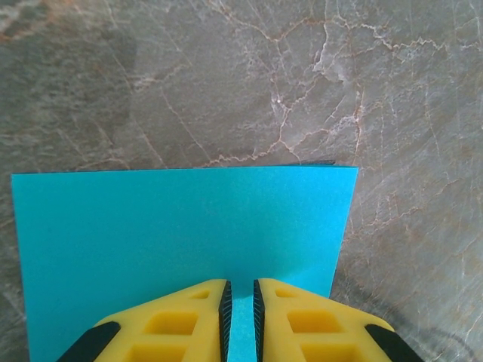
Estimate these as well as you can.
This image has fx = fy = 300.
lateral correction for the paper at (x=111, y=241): left
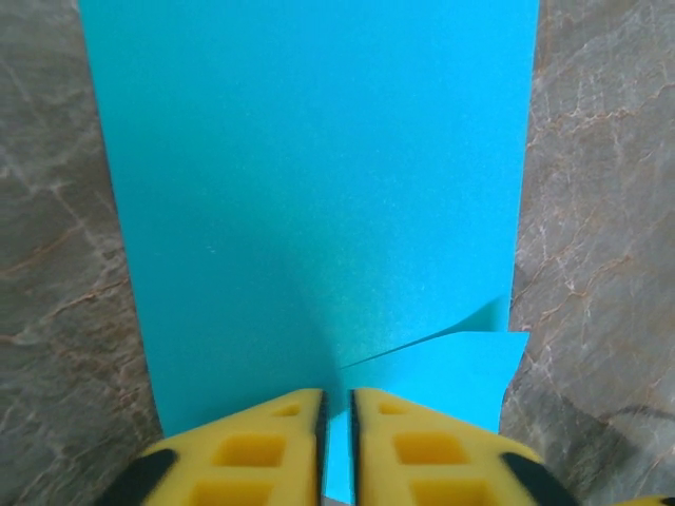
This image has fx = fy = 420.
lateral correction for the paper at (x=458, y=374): right
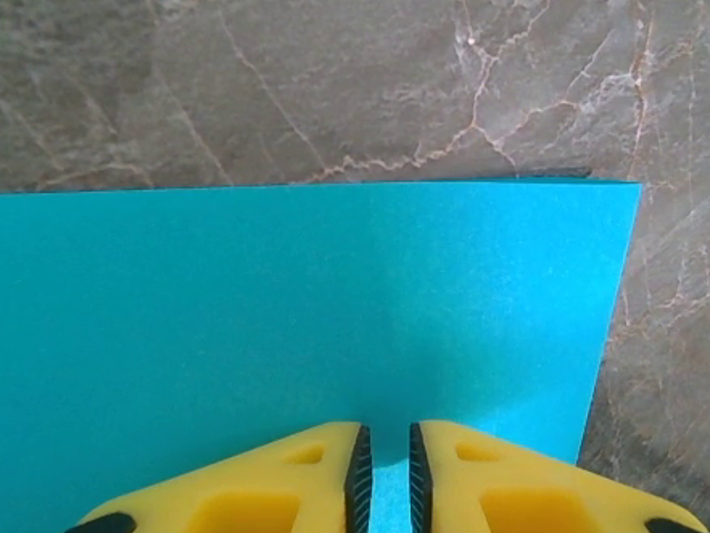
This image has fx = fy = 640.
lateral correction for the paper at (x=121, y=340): left
